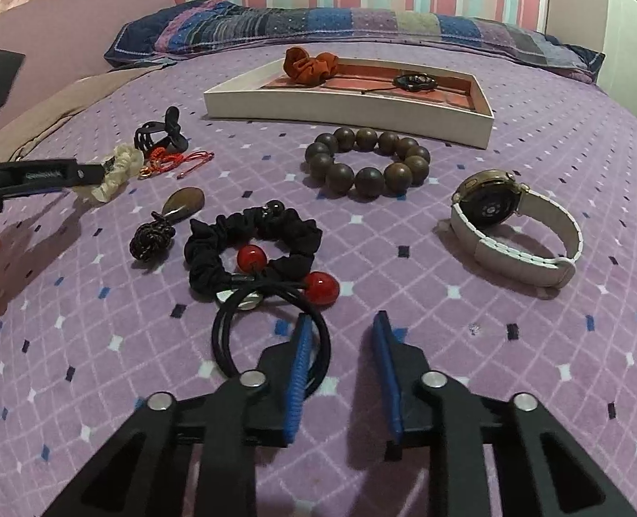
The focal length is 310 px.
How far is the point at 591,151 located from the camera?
0.274 m

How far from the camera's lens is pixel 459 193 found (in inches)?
6.12

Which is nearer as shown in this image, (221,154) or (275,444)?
(275,444)

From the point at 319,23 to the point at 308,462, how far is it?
120.3 centimetres

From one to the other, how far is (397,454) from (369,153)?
8.76 inches

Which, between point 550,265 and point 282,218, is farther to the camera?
point 282,218

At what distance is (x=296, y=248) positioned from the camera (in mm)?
153

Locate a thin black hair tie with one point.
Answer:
(225, 333)

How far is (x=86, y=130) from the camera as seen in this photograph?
0.413m

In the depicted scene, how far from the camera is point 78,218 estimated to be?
20.1 cm

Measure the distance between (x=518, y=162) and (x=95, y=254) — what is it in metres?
0.361

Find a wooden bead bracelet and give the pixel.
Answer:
(369, 180)

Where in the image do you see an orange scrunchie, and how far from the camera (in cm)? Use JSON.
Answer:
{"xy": [310, 66], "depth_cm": 41.0}

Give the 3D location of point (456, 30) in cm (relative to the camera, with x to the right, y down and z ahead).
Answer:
(49.8, -84.1, 81.2)

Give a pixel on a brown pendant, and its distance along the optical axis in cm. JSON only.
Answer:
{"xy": [183, 202], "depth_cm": 18.7}

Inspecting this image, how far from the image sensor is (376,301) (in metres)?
0.137

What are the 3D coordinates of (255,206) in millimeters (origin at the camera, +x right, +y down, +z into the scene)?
(-42, -34, 199)

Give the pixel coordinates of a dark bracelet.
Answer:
(414, 81)

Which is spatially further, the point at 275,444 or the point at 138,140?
the point at 138,140

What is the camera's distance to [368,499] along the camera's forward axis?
8.0 cm

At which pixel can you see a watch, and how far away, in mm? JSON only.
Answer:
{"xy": [488, 205], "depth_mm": 156}

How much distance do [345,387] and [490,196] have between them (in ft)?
0.419

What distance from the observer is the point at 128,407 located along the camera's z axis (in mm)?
105
